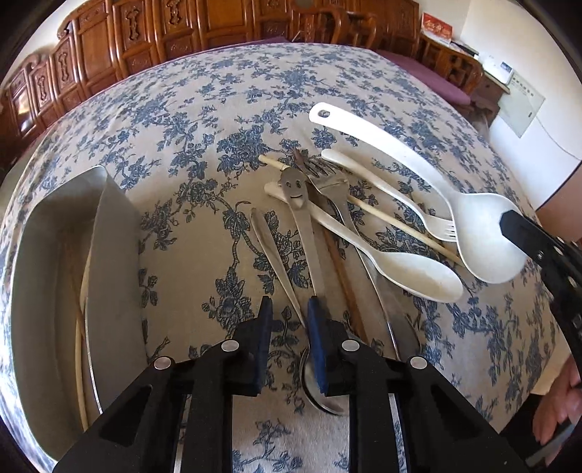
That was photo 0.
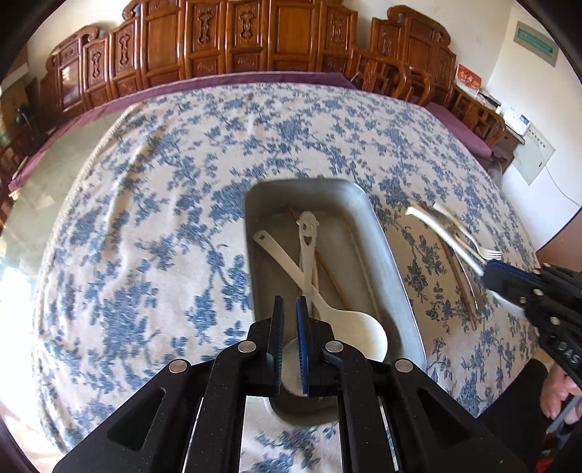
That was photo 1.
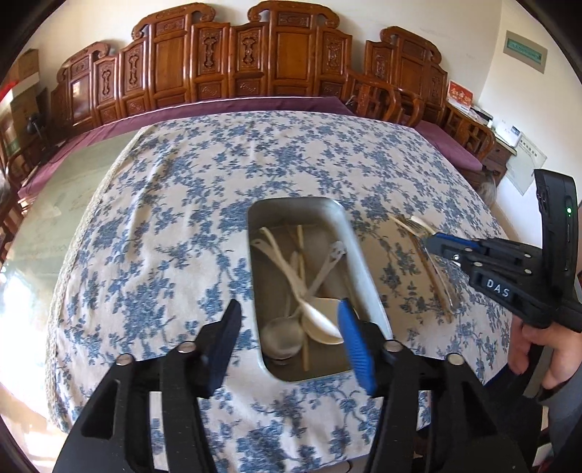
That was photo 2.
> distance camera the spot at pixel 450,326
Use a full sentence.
The distance between the lens and the spot at pixel 450,326 is 0.245m.
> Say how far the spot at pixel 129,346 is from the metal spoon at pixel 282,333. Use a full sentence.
From the spot at pixel 129,346 to the metal spoon at pixel 282,333 it is 0.185m.
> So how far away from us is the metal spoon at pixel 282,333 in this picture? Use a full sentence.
In camera coordinates, the metal spoon at pixel 282,333 has a depth of 0.211m.
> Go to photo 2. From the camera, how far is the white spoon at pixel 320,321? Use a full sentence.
Along the camera's viewing axis, the white spoon at pixel 320,321 is 0.211m out.
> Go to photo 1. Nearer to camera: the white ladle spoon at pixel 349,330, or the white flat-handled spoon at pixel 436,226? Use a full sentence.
Of the white flat-handled spoon at pixel 436,226 and the white ladle spoon at pixel 349,330, the one nearer the lens is the white ladle spoon.
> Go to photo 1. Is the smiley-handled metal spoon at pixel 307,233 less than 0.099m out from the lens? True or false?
false
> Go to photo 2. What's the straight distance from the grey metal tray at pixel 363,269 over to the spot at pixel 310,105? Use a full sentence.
Measured in 3D, the distance from the grey metal tray at pixel 363,269 to the spot at pixel 310,105 is 1.062m.
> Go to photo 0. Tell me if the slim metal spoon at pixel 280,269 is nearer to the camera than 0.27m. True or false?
true
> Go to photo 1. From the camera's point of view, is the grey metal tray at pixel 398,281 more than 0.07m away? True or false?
true
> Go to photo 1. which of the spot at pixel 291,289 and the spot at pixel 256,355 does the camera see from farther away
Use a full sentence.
Depth comparison of the spot at pixel 291,289 and the spot at pixel 256,355: the farther is the spot at pixel 291,289.
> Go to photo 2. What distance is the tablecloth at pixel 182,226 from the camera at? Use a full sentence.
The range from the camera to the tablecloth at pixel 182,226 is 0.309m.
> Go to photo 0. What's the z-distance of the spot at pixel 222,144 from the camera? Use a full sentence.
From the lens, the spot at pixel 222,144 is about 0.192m away.
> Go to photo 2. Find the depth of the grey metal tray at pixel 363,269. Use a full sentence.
The z-distance from the camera to the grey metal tray at pixel 363,269 is 0.236m.
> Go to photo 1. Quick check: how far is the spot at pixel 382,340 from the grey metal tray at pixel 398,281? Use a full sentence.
Measured point to point, the spot at pixel 382,340 and the grey metal tray at pixel 398,281 are 0.052m apart.
